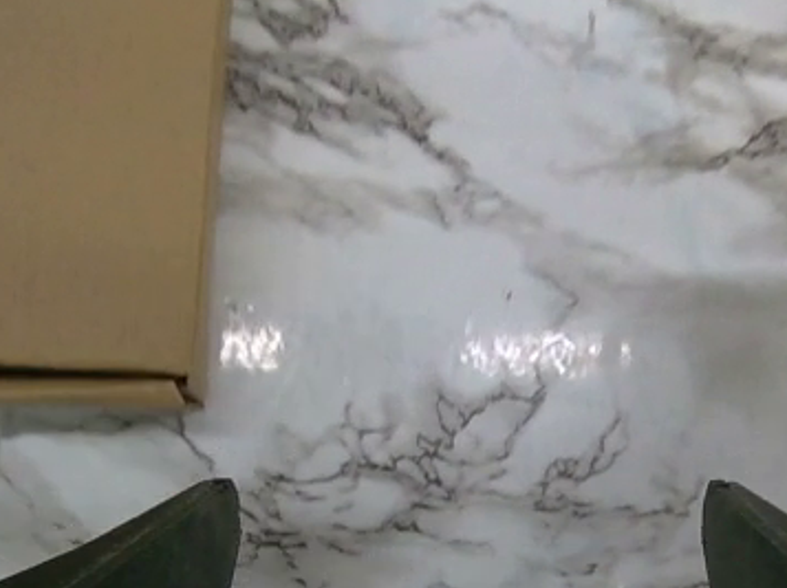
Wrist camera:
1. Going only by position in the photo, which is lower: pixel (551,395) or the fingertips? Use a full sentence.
In the photo, the fingertips appear lower than pixel (551,395).
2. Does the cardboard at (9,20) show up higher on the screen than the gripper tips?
Yes.
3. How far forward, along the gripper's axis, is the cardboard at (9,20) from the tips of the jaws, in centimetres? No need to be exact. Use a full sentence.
Only counting the approach direction, the cardboard at (9,20) is forward of the fingertip plane by 7 cm.
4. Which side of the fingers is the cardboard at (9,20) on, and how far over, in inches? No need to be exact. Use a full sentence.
In the left-right direction, the cardboard at (9,20) is displaced from the claw by 3 in left.
